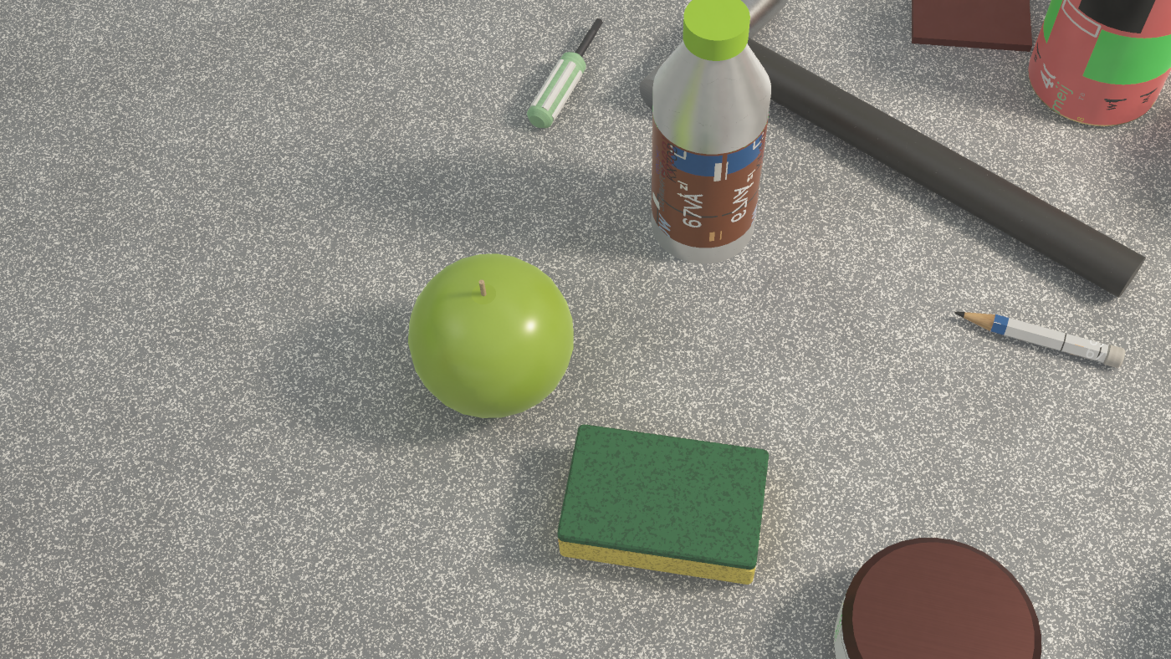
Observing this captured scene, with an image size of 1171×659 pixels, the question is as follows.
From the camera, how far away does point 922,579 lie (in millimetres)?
577

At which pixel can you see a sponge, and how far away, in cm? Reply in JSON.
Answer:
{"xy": [664, 503], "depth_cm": 61.1}

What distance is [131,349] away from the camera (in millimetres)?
695

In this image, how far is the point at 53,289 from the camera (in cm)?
71.8

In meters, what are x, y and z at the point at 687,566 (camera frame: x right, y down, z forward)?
(0.047, 0.109, 0.607)

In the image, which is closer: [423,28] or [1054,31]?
[1054,31]

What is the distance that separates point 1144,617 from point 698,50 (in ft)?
1.078

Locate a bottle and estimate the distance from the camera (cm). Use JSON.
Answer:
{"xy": [708, 135], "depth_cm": 62.2}

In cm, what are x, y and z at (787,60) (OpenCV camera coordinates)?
(11.6, -15.4, 75.6)

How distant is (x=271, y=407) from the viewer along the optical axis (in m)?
0.674

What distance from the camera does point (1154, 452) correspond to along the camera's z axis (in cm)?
64.3

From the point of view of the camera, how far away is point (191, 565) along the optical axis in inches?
24.78

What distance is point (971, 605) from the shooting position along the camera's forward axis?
1.869 feet

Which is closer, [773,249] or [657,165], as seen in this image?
[657,165]

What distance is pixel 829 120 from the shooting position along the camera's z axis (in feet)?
2.425

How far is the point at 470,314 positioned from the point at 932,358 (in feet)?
0.791

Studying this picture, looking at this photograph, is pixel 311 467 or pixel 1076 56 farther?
pixel 1076 56

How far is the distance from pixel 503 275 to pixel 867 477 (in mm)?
202

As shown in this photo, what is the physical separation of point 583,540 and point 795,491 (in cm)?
11.0
